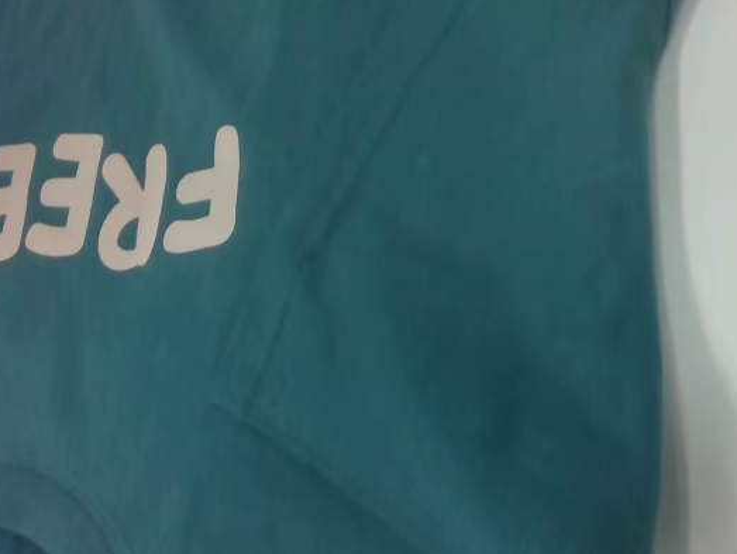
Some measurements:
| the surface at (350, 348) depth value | 28.0 centimeters |
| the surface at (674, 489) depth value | 22.1 centimeters |
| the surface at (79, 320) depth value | 34.8 centimeters |
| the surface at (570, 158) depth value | 25.9 centimeters |
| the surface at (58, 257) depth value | 36.4 centimeters |
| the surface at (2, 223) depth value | 39.0 centimeters |
